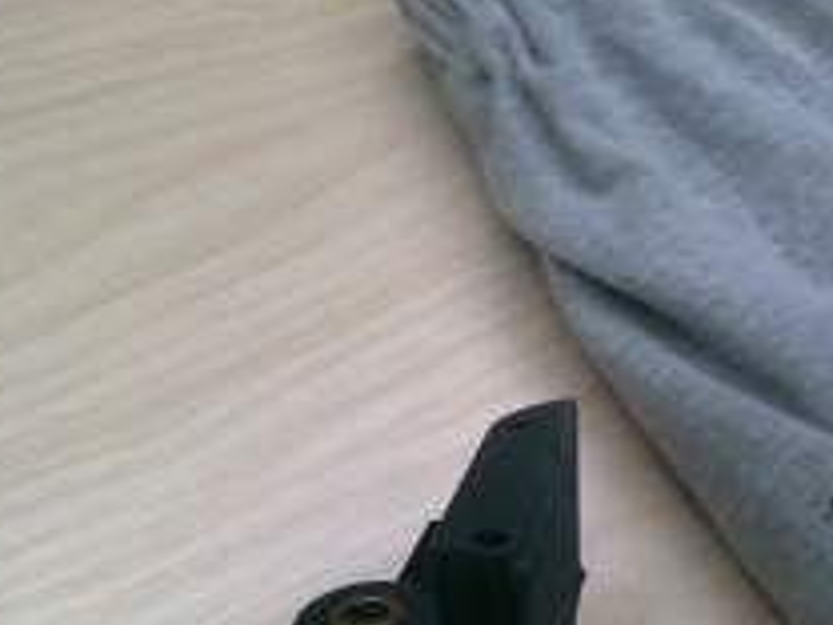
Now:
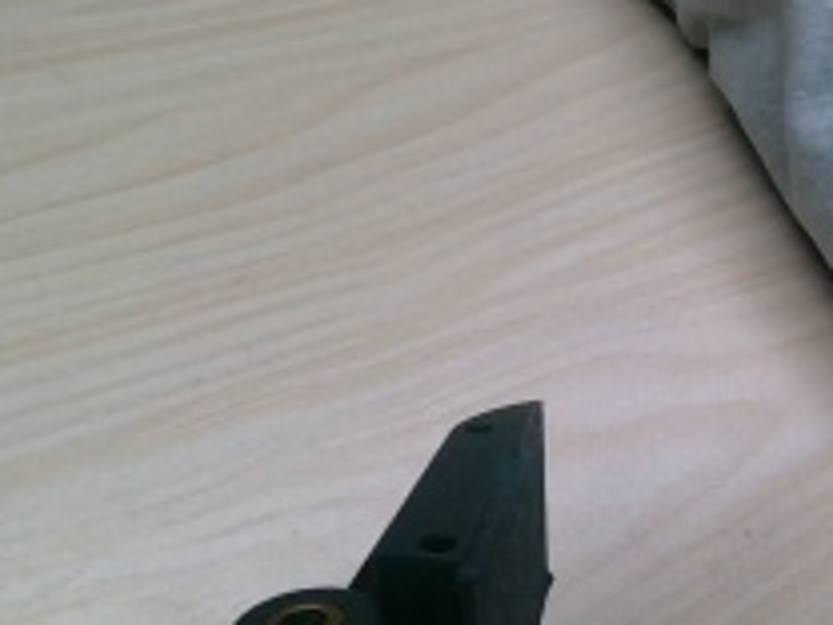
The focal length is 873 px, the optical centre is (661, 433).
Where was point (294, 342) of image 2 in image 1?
[34, 560]
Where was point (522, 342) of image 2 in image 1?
[330, 533]
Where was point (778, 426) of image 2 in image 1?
[647, 620]
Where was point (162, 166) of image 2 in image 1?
out of view
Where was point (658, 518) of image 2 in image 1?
out of view
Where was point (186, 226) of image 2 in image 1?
out of view
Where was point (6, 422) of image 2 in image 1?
out of view
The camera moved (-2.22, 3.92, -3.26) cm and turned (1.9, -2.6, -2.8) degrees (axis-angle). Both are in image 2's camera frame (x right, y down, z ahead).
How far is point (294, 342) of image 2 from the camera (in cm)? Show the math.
Same point in image 1: (34, 560)
Lens distortion: small
Corrected for the turn = (34, 560) rotated by (-1.9, 2.6, 2.8) degrees = (84, 556)
Shift in y = 556 - 342 = 214 px
Pixels from centre = 556 - 433 = 123 px
Depth = (focal length * move down - pixels from centre * move ahead) / shift = (873 * 3.92 - 123 * (-3.26)) / 214 = (3422.16 - (-400.98)) / 214 = 3823.14 / 214 = 17.9 cm
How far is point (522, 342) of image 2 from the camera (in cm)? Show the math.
Same point in image 1: (330, 533)
Lens distortion: small
Corrected for the turn = (330, 533) rotated by (-1.9, 2.6, 2.8) degrees = (368, 545)
Shift in y = 545 - 342 = 203 px
Pixels from centre = 545 - 433 = 112 px
Depth = (focal length * move down - pixels from centre * move ahead) / shift = (873 * 3.92 - 112 * (-3.26)) / 203 = (3422.16 - (-365.12)) / 203 = 3787.28 / 203 = 18.7 cm
